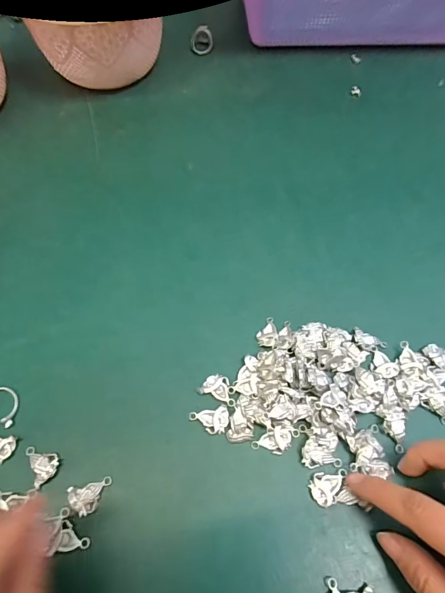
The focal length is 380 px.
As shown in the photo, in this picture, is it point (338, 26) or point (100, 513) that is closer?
point (100, 513)

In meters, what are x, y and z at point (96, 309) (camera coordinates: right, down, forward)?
(-0.087, 0.009, 0.267)

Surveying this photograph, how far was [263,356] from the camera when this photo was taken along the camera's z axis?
0.809ft

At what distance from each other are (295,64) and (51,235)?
309 mm

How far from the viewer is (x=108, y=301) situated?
0.270m

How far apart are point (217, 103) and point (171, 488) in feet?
1.113

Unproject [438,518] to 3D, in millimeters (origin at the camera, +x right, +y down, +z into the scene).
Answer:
(96, 99, 171)

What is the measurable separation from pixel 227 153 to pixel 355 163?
0.368 feet

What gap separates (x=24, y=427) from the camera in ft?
0.760

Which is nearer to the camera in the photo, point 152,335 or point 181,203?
point 152,335

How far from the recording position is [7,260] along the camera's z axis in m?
0.288

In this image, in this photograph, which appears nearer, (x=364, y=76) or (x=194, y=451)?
(x=194, y=451)

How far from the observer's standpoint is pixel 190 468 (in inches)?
8.76

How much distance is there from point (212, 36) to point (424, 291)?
35.4cm

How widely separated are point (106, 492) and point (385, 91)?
0.426 meters

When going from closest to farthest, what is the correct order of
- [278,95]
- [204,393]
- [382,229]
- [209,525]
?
[209,525] < [204,393] < [382,229] < [278,95]

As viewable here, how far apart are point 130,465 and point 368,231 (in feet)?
0.790

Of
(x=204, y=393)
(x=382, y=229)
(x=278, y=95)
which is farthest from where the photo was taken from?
(x=278, y=95)

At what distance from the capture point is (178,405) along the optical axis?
0.236 meters

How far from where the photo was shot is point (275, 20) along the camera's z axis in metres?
0.400

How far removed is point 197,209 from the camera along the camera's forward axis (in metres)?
0.310

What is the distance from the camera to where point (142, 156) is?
1.121ft

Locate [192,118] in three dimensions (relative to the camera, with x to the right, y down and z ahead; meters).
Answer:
(-0.029, -0.170, 0.367)
